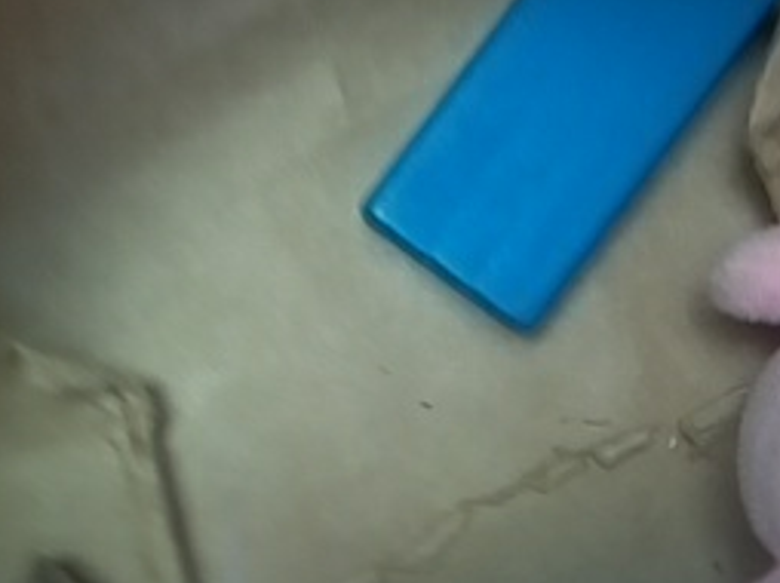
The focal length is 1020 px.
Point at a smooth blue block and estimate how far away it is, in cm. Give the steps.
Position in the image: (631, 19)
Edges: (493, 34), (659, 156)
Span in the image = sqrt((659 - 493)^2 + (156 - 34)^2) = 206 px
True span: about 2.8 cm
Distance = focal length * true span / span in the image = 1020 * 2.8 / 206 = 13.9 cm
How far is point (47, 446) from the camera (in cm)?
14.9
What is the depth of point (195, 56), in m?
0.15
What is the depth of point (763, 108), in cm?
13.1
